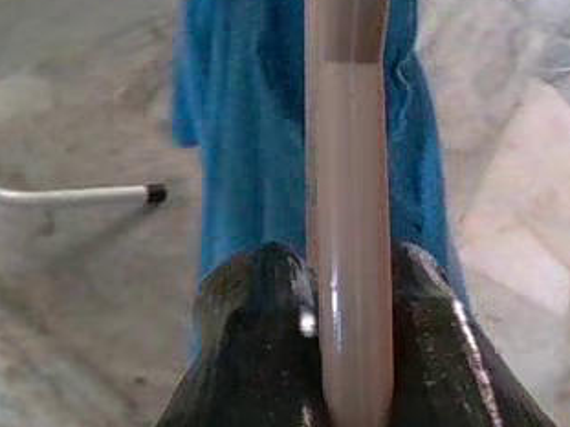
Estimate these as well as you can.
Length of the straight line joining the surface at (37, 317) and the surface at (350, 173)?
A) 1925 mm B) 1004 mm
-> B
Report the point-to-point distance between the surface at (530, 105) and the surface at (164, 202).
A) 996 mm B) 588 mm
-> B
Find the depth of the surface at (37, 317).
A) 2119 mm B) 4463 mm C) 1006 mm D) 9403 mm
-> C
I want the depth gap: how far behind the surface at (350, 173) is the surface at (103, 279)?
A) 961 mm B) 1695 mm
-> A
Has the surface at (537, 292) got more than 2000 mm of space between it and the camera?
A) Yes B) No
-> B
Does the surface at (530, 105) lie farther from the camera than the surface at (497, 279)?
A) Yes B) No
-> A
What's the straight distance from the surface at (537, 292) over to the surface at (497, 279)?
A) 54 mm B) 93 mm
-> A
